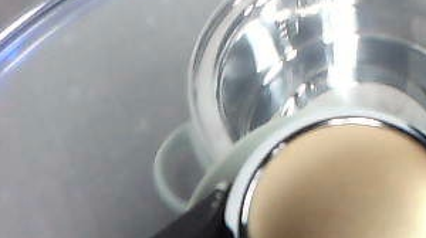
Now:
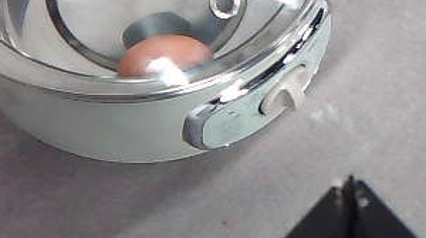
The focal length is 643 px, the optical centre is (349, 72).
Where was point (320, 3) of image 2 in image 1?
out of view
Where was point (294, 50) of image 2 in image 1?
out of view
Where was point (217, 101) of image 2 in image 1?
hidden
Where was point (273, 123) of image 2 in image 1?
out of view
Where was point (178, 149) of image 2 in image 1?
out of view
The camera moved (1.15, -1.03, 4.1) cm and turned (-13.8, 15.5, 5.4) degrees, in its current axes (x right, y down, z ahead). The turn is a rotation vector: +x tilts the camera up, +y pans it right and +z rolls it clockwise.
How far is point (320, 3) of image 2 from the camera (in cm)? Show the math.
Same point in image 1: out of view, so can't triangulate
Depth by eye: about 39.3 cm
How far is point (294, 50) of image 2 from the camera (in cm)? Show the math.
Same point in image 1: out of view, so can't triangulate
Depth by eye: about 38.5 cm
